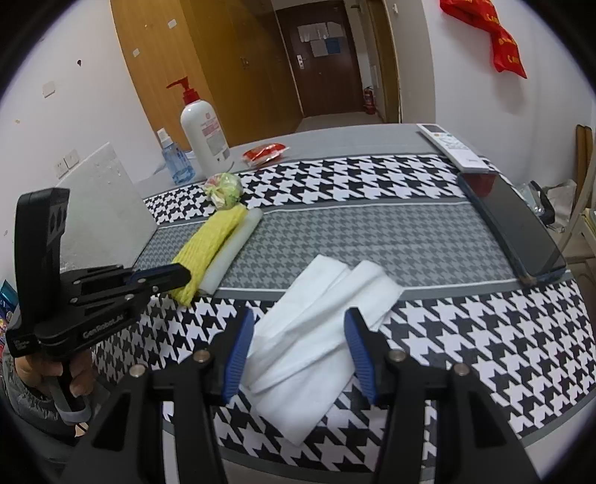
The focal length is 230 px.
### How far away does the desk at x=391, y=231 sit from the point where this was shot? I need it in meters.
~0.197 meters.

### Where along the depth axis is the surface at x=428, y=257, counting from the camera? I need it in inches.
~6.6 inches.

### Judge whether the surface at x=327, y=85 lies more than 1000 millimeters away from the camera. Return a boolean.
True

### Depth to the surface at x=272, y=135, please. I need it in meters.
~2.114 meters.

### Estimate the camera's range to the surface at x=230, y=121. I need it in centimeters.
~135.2 centimeters.

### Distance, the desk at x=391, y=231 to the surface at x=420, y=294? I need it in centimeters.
~7.0 centimeters.

